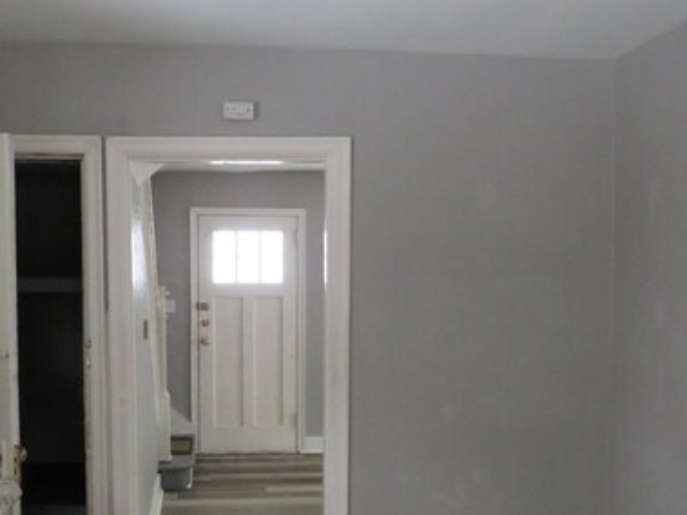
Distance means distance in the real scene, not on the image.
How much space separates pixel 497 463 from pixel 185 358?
132 inches

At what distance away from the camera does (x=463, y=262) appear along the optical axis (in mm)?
2863

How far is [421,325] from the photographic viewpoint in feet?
9.25

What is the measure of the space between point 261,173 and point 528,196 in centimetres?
318

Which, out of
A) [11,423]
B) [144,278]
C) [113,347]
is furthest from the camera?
[144,278]

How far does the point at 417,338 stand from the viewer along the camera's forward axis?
2.81 meters

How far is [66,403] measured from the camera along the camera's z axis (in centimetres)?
341

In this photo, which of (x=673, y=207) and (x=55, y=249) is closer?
(x=673, y=207)

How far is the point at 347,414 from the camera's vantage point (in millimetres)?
2725

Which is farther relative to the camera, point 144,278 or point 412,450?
point 144,278

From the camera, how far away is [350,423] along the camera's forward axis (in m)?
2.74

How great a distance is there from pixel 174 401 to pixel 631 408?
3.75 metres

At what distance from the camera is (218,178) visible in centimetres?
567

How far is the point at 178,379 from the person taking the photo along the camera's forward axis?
5.59 metres

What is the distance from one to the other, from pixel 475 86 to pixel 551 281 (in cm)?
83

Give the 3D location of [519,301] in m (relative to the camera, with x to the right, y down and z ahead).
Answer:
(0.70, 0.19, 2.89)

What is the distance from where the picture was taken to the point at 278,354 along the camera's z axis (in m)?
5.77

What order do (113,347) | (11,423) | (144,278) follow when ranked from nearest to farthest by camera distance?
(11,423) → (113,347) → (144,278)

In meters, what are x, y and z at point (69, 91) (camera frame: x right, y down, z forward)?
(-1.02, -0.62, 2.60)

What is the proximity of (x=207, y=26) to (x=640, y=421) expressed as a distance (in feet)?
7.12

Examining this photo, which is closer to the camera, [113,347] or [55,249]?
[113,347]

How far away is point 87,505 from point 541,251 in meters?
2.06

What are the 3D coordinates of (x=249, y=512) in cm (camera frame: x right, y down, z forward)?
(-60, 161, 427)
